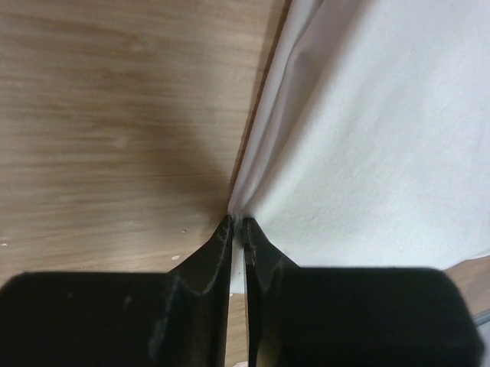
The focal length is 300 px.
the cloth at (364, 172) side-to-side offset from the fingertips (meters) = 0.066 to the right
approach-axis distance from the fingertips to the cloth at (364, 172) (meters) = 0.024
